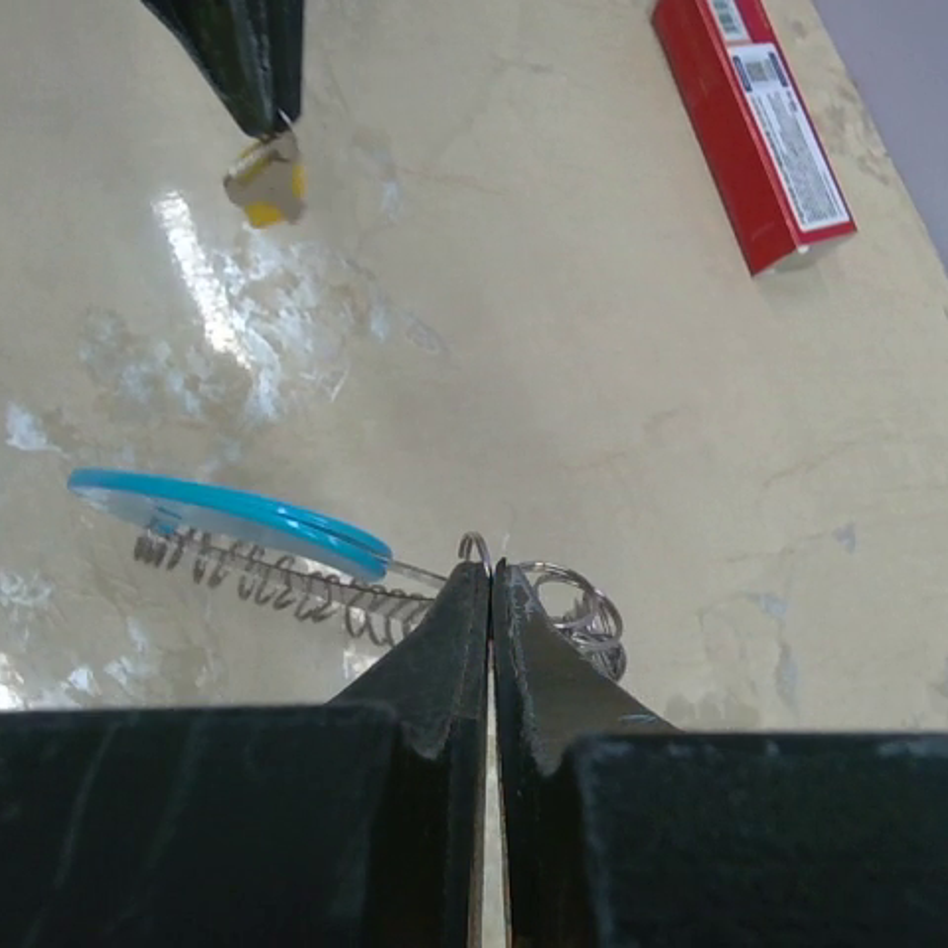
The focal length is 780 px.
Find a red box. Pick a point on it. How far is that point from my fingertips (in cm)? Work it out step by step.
Where the fingertips would meet: pixel (490, 579), depth ≈ 14.9 cm
Red box: pixel (743, 99), depth ≈ 45.0 cm
Forward = object depth - fingertip depth = 45.0 - 14.9 = 30.1 cm
Right of the fingertips ≈ 14.5 cm
Down from the fingertips ≈ -24.4 cm
Distance = √(forward² + right² + down²) = √(30.1² + 14.5² + (-24.4)²) = 41.4 cm
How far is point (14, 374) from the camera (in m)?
0.34
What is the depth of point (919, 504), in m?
0.48
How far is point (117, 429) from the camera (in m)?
0.35
